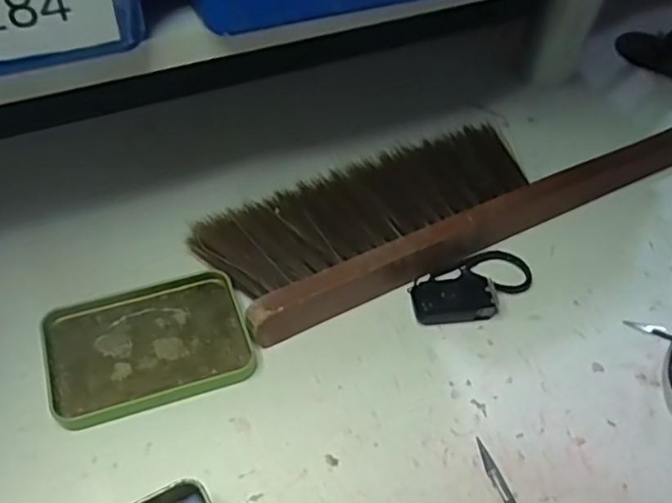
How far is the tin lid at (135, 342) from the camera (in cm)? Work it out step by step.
Edge pixels: (46, 381), (247, 330)
Real span ~ 10.9 cm
Span in the image = sqrt((247 - 46)**2 + (381 - 330)**2) = 207 px
Focal length ~ 610 px
Distance = focal length * real span / span in the image = 610 * 10.9 / 207 = 32.1 cm
